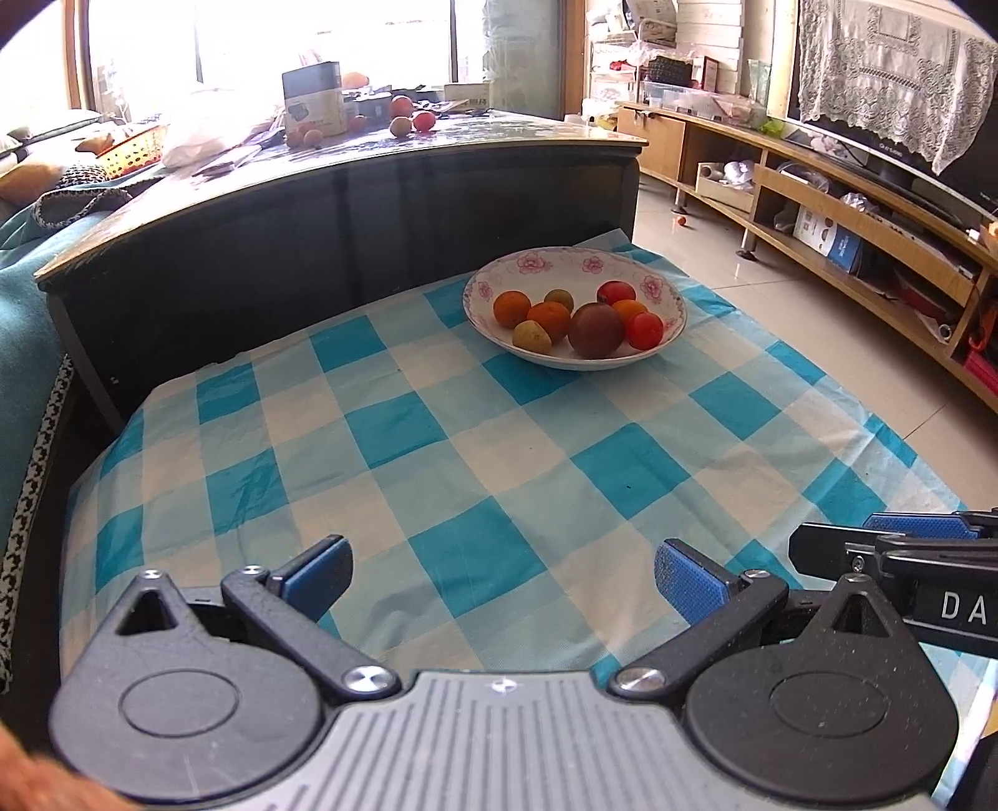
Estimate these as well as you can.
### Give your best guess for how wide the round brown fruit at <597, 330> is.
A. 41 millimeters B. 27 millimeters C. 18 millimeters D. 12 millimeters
A.

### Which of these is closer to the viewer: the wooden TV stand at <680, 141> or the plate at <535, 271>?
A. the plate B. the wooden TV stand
A.

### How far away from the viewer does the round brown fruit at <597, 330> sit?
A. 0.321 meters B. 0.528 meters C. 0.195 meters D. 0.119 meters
A.

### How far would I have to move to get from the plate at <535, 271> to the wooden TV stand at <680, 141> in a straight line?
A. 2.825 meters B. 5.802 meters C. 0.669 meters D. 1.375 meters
D.

